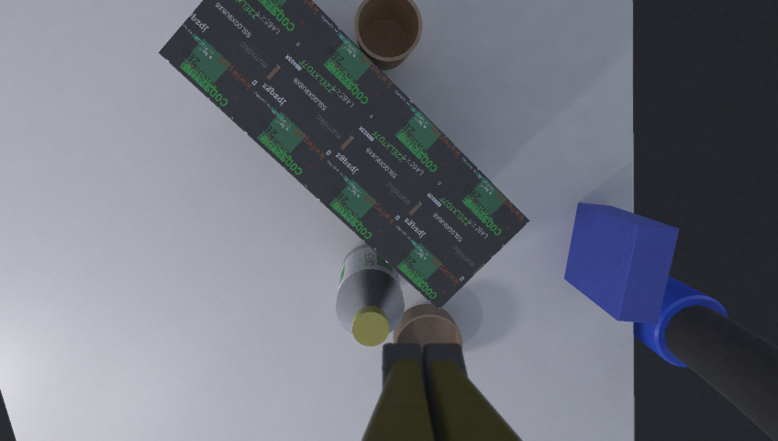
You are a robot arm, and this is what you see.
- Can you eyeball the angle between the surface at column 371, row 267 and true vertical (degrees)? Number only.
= 0
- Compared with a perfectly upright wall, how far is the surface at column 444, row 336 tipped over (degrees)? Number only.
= 90
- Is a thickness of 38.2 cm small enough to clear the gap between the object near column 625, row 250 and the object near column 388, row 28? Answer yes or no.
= no
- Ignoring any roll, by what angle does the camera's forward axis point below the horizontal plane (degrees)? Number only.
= 78
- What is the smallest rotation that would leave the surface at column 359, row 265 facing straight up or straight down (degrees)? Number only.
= 90
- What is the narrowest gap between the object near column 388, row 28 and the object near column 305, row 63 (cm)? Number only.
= 1.1
